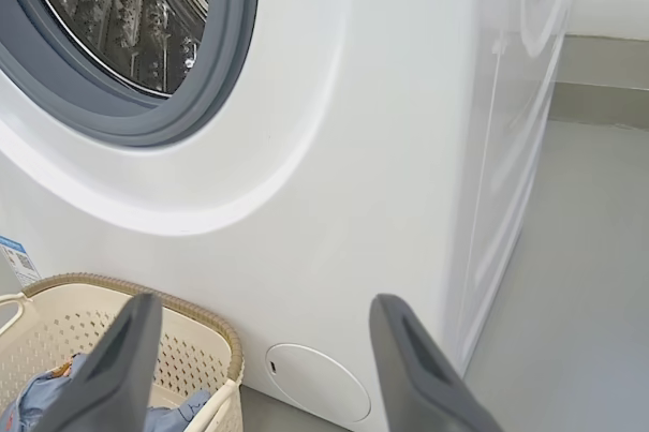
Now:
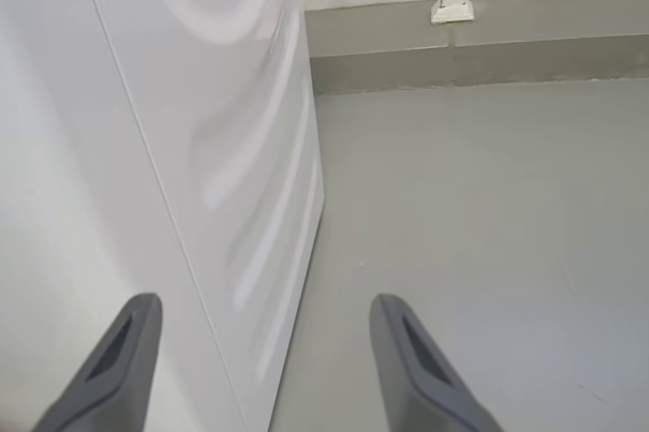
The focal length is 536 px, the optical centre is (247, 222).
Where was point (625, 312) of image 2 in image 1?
out of view
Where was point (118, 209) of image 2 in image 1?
[469, 176]
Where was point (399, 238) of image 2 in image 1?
[599, 269]
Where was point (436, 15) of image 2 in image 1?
out of view
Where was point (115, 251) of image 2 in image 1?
[459, 207]
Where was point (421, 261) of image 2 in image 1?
[620, 295]
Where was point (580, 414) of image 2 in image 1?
out of view
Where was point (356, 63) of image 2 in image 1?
[572, 93]
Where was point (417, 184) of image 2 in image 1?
[624, 223]
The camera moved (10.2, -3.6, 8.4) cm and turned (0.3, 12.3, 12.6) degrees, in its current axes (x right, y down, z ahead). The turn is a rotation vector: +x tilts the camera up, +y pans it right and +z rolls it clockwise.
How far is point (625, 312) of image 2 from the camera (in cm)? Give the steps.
In image 1: out of view, so can't triangulate
Estimated depth ≈ 49.1 cm
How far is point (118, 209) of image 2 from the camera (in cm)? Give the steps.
In image 1: (469, 176)
Lens distortion: small
With the camera's turn undone = (469, 176) rotated by (-0.3, -12.3, -12.6) degrees = (330, 149)
Shift in x = 330 - 118 = 212 px
Pixels from centre = 330 - 247 = 83 px
Depth = (focal length * move right - pixels from centre * move ahead) / shift = (536 * 10.2 - 83 * 8.4) / 212 = (5467.2 - 697.2) / 212 = 4770 / 212 = 22.5 cm
